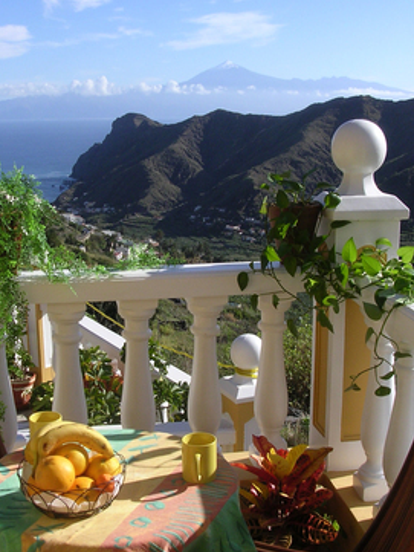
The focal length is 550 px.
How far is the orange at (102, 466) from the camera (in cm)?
116.6
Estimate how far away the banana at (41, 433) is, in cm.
121.8
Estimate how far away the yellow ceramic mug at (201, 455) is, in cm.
124.7
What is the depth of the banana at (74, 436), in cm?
118.9
